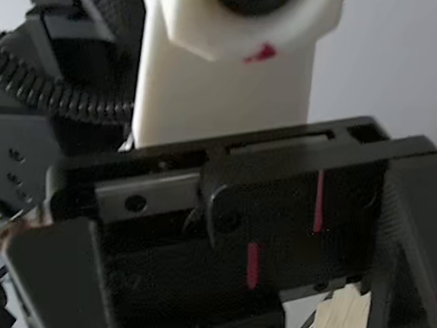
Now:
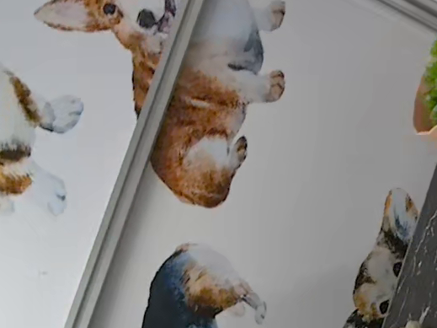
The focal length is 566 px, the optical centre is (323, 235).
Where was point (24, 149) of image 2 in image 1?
out of view
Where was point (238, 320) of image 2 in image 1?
hidden
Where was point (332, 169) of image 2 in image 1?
[360, 89]
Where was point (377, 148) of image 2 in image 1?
[412, 87]
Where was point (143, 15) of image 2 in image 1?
out of view
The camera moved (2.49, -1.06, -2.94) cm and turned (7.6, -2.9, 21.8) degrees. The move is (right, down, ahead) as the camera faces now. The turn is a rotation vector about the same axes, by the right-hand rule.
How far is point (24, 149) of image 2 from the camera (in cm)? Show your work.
In image 1: out of view, so can't triangulate
Depth ≈ 77.4 cm
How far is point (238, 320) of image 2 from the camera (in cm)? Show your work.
In image 1: hidden, so can't triangulate
Depth ≈ 86.9 cm
